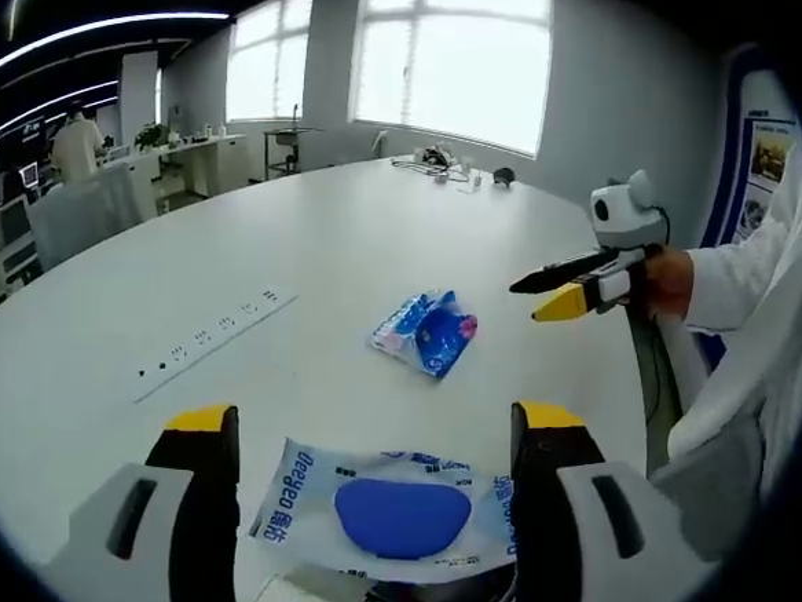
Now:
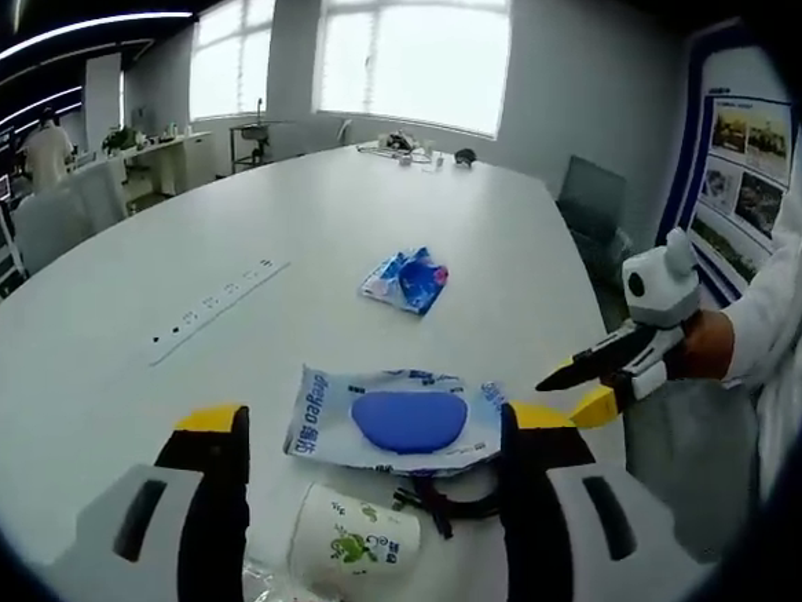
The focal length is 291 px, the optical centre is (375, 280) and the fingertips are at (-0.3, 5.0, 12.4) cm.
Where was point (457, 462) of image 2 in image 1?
[442, 575]
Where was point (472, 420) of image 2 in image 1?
[473, 524]
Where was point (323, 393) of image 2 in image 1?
[305, 475]
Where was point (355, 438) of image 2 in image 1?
[333, 533]
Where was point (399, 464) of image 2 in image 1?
[375, 572]
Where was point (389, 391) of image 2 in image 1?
[383, 480]
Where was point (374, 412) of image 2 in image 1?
[360, 505]
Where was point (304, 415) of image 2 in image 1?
[279, 499]
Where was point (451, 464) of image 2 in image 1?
[434, 579]
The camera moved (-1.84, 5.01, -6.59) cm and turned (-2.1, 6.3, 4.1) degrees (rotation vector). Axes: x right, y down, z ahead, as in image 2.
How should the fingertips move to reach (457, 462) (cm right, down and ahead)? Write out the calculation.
Match in image 1: (442, 575)
Lens distortion: too large to triangulate
Estimated depth ≈ 19.4 cm
Right of the camera ≈ 6.6 cm
Down from the camera ≈ 14.6 cm
Offset = (right, down, depth) - fingertips = (6.6, 14.6, 19.4) - (-0.3, 5.0, 12.4) = (6.9, 9.6, 7.0) cm
If I closed now, would that point be between the fingertips? no
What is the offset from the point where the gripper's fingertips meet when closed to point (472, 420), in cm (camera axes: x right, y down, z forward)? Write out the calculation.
Match in image 1: (473, 524)
Lens distortion: too large to triangulate
Estimated depth ≈ 24.4 cm
Right of the camera ≈ 9.3 cm
Down from the camera ≈ 13.4 cm
Offset = (right, down, depth) - fingertips = (9.3, 13.4, 24.4) - (-0.3, 5.0, 12.4) = (9.6, 8.4, 12.0) cm
If I closed now, would that point be between the fingertips? no
